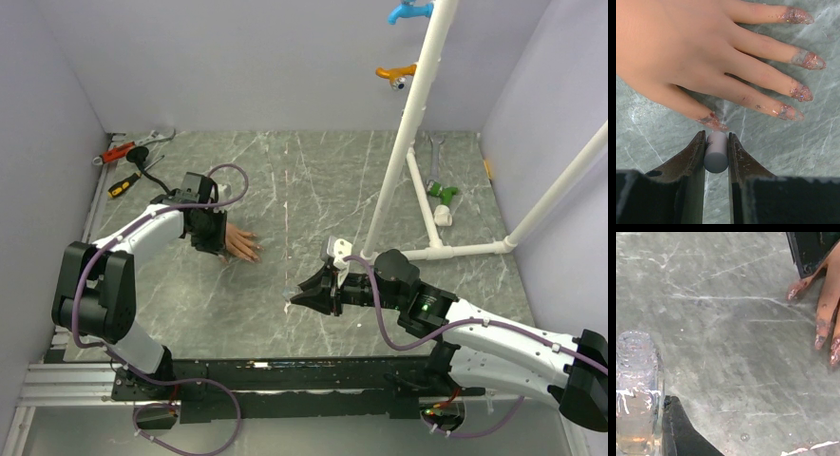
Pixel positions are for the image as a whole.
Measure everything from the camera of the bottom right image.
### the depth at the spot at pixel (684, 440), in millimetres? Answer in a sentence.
Along the camera's viewing axis, the spot at pixel (684, 440) is 95mm out.

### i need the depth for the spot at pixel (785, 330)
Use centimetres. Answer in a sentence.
The camera sees the spot at pixel (785, 330) at a depth of 41.1cm.

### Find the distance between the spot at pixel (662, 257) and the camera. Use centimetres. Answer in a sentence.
In this image, the depth of the spot at pixel (662, 257) is roughly 46.2cm.

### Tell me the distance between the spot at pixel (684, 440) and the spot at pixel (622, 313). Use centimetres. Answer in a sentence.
The Euclidean distance from the spot at pixel (684, 440) to the spot at pixel (622, 313) measures 34.2cm.

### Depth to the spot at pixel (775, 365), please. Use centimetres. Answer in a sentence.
The distance between the lens and the spot at pixel (775, 365) is 38.9cm.

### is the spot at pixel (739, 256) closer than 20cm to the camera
no

